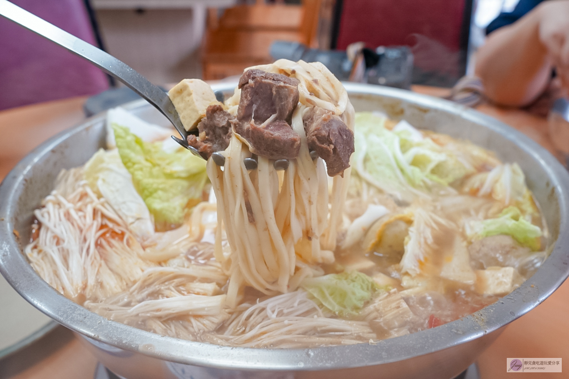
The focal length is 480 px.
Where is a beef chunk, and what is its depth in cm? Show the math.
Pixel: (264, 107)
Edges: (260, 70), (275, 158)
Apparent size = sqrt((275 - 260)^2 + (158 - 70)^2) = 89 px
Actual size ≈ 4.8 cm
Distance from the camera = focal length * actual size / apparent size = 480 * 4.8 / 89 = 25.9 cm
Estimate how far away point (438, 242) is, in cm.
34.9
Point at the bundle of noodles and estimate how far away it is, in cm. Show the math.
Pixel: (292, 197)
Edges: (265, 293), (301, 61)
Apparent size = sqrt((301 - 265)^2 + (293 - 61)^2) = 235 px
Actual size ≈ 13.4 cm
Distance from the camera = focal length * actual size / apparent size = 480 * 13.4 / 235 = 27.4 cm
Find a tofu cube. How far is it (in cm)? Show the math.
Pixel: (191, 101)
Edges: (188, 130), (195, 79)
Apparent size = sqrt((195 - 188)^2 + (130 - 79)^2) = 51 px
Actual size ≈ 3.1 cm
Distance from the camera = focal length * actual size / apparent size = 480 * 3.1 / 51 = 29.2 cm
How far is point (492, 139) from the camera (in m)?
0.43
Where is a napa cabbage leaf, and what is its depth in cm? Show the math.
Pixel: (402, 157)
Edges: (354, 138), (457, 179)
Apparent size = sqrt((457 - 354)^2 + (179 - 138)^2) = 111 px
Actual size ≈ 9.6 cm
Distance from the camera = focal length * actual size / apparent size = 480 * 9.6 / 111 = 41.5 cm
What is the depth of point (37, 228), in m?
0.35
